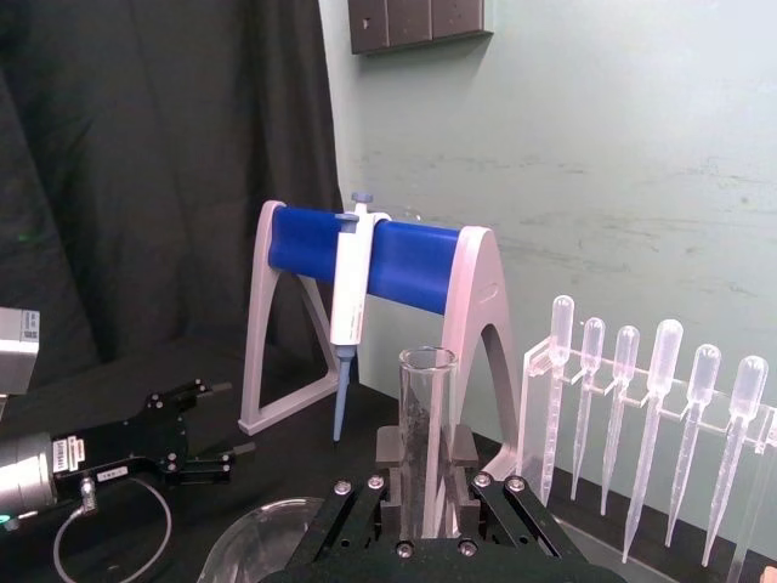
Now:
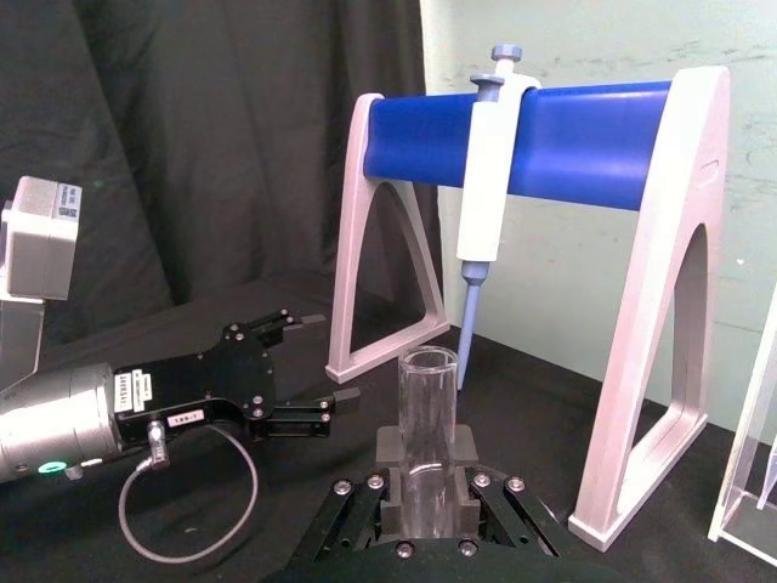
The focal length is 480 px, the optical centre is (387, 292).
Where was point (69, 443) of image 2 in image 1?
[14, 500]
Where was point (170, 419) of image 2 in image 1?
[99, 475]
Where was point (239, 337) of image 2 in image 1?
[159, 404]
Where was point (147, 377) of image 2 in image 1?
[80, 442]
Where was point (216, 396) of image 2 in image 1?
[138, 455]
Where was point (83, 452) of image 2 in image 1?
[24, 506]
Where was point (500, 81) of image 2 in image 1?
[356, 219]
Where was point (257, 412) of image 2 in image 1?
[171, 466]
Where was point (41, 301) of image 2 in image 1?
[6, 396]
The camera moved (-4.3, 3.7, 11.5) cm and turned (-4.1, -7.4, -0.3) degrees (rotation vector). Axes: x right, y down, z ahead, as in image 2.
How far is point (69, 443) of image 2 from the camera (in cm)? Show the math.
In image 1: (14, 500)
Lens distortion: small
Without the rotation = (14, 500) rotated by (4.1, 7.4, 0.3) degrees = (112, 444)
Disparity in x = 112 − 69 = 43 px
Pixels from centre = 112 − 387 = -275 px
Depth = (focal length × move right − pixels from centre × move ahead) / disparity = (480 × (-4.3) − (-275) × 11.5) / 43 = (-2064 − (-3162.5)) / 43 = 1098.5 / 43 = 25.5 cm
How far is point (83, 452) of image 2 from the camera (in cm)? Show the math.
In image 1: (24, 506)
Lens distortion: small
Without the rotation = (24, 506) rotated by (4.1, 7.4, 0.3) degrees = (120, 449)
Disparity in x = 120 − 83 = 37 px
Pixels from centre = 120 − 387 = -267 px
Depth = (focal length × move right − pixels from centre × move ahead) / disparity = (480 × (-4.3) − (-267) × 11.5) / 37 = (-2064 − (-3070.5)) / 37 = 1006.5 / 37 = 27.2 cm
